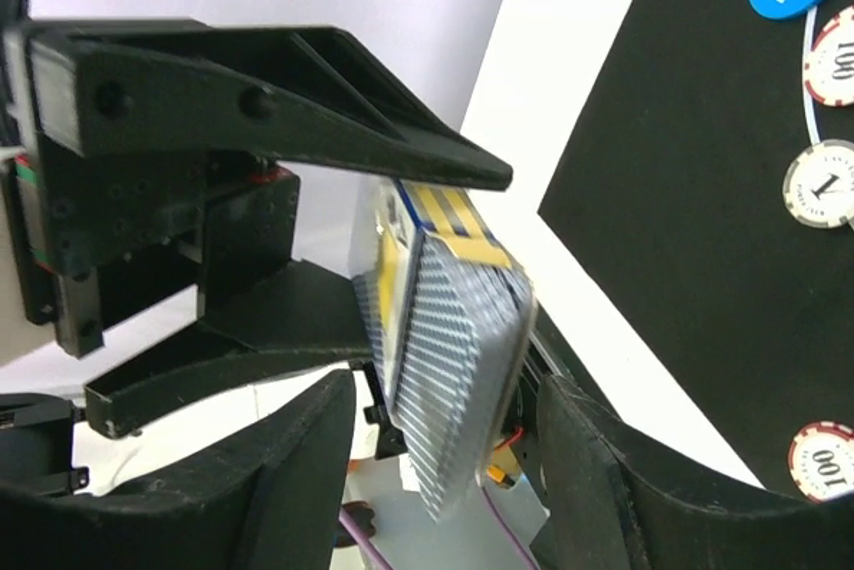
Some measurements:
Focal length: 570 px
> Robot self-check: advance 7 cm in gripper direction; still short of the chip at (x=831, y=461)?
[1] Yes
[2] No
[2]
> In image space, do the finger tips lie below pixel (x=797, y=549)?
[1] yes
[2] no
[2]
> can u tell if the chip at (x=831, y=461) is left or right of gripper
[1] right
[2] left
[1]
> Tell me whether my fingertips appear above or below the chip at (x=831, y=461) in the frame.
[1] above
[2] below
[1]
